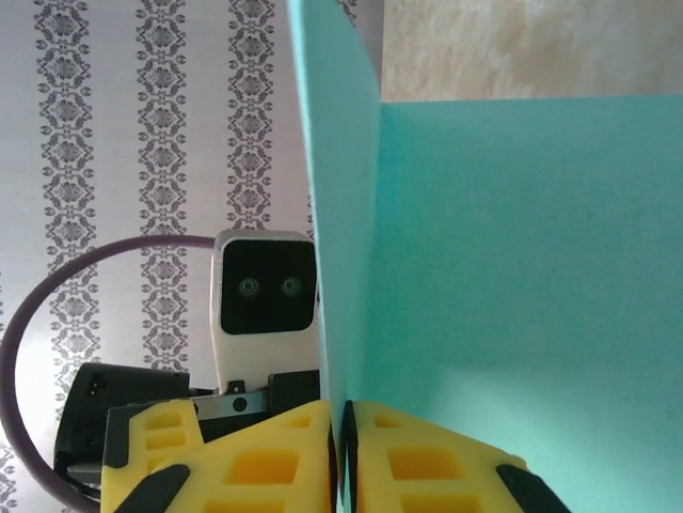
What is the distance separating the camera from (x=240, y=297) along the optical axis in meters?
0.181

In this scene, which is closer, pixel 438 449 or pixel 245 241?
pixel 438 449

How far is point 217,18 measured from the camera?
644 mm

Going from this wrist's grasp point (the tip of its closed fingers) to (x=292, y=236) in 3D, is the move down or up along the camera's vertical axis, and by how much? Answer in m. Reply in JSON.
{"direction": "up", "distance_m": 0.046}

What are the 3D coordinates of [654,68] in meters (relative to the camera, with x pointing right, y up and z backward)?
(0.155, 0.095, -0.205)

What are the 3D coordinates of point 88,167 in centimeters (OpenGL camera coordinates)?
(-38.4, 14.2, -63.0)

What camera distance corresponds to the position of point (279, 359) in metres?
0.193

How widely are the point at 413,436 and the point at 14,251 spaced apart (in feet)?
2.455

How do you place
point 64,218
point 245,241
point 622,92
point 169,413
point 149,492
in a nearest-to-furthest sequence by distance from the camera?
point 149,492 → point 169,413 → point 245,241 → point 622,92 → point 64,218

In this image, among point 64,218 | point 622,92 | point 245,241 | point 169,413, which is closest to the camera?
point 169,413

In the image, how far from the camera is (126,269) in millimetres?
651

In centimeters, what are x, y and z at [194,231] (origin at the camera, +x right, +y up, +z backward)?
(-23.8, 4.8, -67.9)

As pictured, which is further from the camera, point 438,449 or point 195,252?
point 195,252

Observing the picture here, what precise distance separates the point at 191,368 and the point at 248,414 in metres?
0.565

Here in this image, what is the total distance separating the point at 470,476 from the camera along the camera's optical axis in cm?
6.1

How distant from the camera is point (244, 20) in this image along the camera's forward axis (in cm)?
65.2

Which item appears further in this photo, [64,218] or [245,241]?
[64,218]

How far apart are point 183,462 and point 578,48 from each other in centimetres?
30.1

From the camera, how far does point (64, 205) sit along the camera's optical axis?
24.79 inches

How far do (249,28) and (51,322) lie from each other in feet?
1.796

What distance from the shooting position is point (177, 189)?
0.665 meters

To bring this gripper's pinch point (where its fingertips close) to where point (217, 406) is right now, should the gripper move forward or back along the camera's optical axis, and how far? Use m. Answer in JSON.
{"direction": "forward", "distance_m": 0.081}

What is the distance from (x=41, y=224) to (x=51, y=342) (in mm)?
180

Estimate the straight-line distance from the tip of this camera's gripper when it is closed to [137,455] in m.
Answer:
0.063

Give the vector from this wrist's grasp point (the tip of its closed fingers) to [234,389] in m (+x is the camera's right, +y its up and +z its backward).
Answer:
(-0.048, -0.022, -0.093)

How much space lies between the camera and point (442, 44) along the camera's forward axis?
1.447 feet

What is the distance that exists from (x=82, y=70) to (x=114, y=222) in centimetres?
22.8
